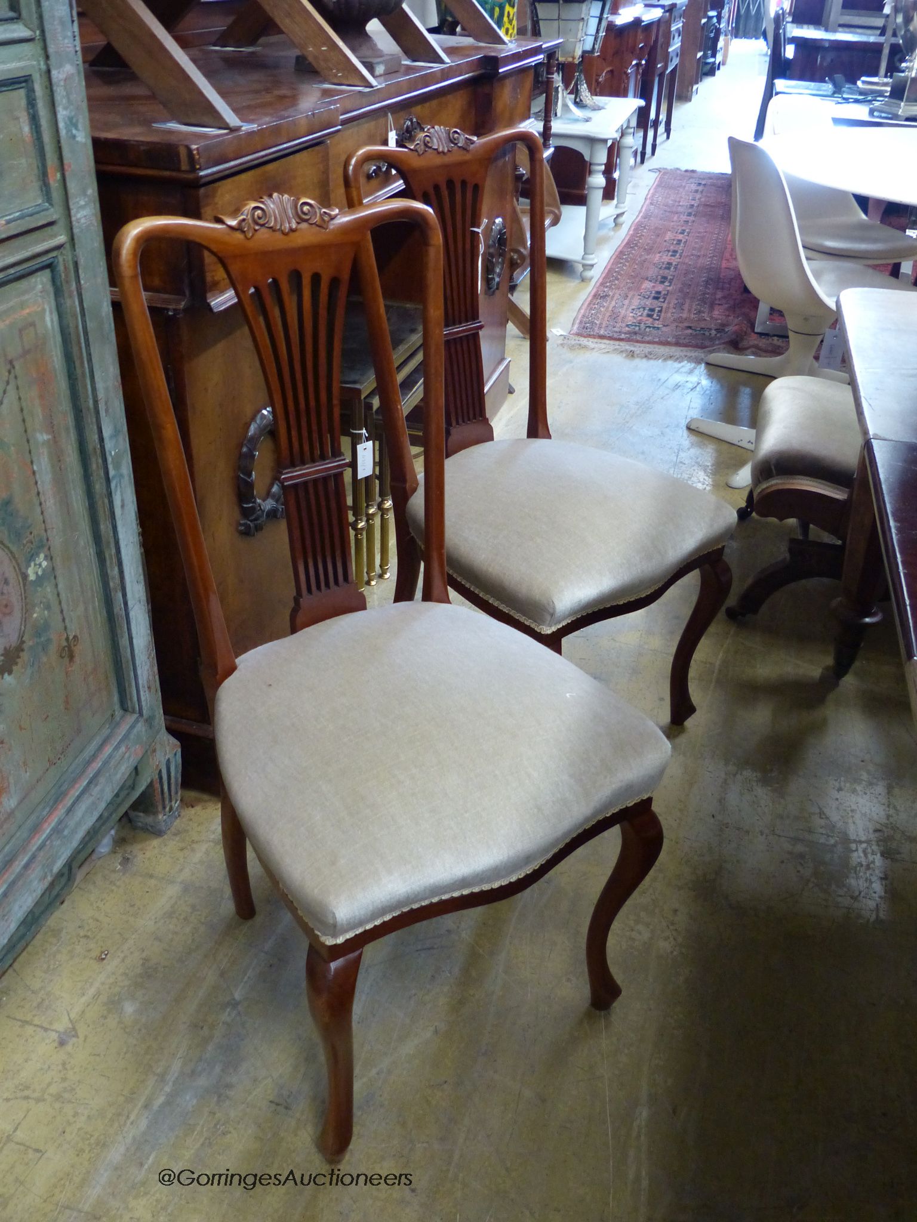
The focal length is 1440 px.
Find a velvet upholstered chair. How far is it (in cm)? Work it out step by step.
Position in the image: (437, 664)
Edges: (246, 209), (598, 1008)
Apparent size = sqrt((598 - 246)**2 + (1008 - 209)**2) = 873 px
Actual size ~ 98.1 cm
Depth = focal length * actual size / apparent size = 1440 * 98.1 / 873 = 161.8 cm
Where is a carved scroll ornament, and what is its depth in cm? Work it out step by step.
Position in the image: (279, 214)
Edges: (217, 219), (337, 210)
Apparent size = sqrt((337 - 217)**2 + (219 - 210)**2) = 120 px
Actual size ~ 13.7 cm
Depth = focal length * actual size / apparent size = 1440 * 13.7 / 120 = 164.4 cm
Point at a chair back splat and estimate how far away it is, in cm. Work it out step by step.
Position in the image: (301, 389)
Edges: (286, 198), (294, 630)
Apparent size = sqrt((294 - 286)**2 + (630 - 198)**2) = 432 px
Actual size ~ 51.5 cm
Depth = focal length * actual size / apparent size = 1440 * 51.5 / 432 = 171.7 cm
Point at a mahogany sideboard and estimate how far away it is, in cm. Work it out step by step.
Position in the image: (214, 324)
Edges: (190, 776), (318, 80)
Apparent size = sqrt((318 - 190)**2 + (776 - 80)**2) = 708 px
Actual size ~ 96.7 cm
Depth = focal length * actual size / apparent size = 1440 * 96.7 / 708 = 196.7 cm
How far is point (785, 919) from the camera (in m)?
1.992
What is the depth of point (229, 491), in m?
2.010
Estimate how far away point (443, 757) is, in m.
1.556
